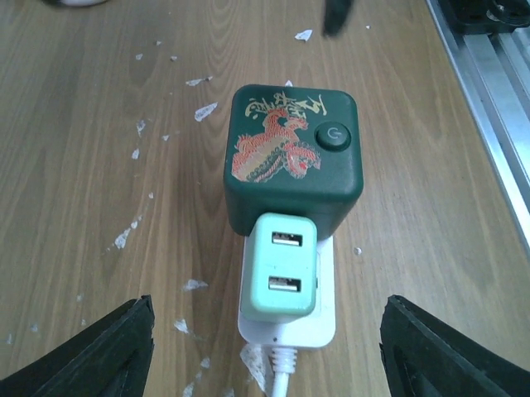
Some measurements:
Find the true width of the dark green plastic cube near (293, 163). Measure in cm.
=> 5.5 centimetres
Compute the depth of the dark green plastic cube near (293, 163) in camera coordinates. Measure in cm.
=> 12.9 centimetres
